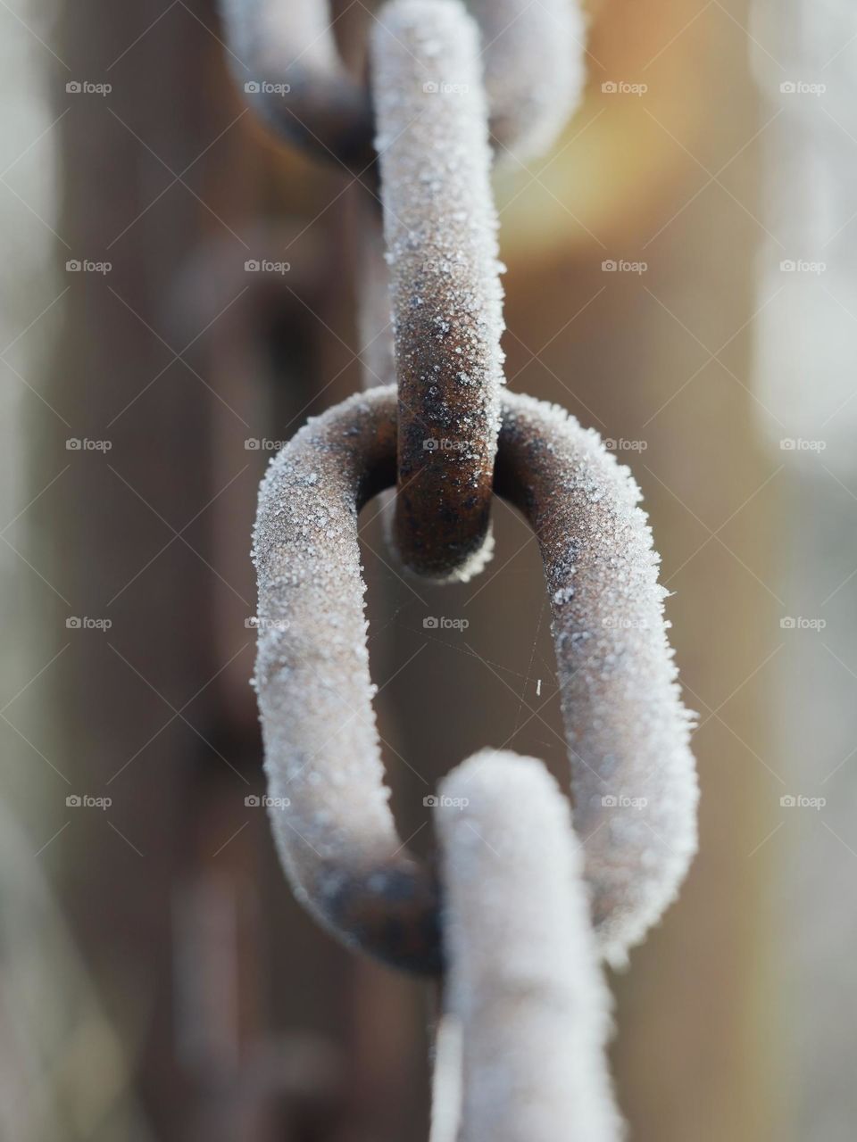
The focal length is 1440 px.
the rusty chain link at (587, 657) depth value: 0.11 metres
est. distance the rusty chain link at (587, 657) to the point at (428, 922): 0.02 metres
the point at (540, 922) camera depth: 0.09 metres
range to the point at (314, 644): 0.11 metres
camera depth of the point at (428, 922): 0.10 metres
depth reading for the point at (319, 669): 0.10 metres
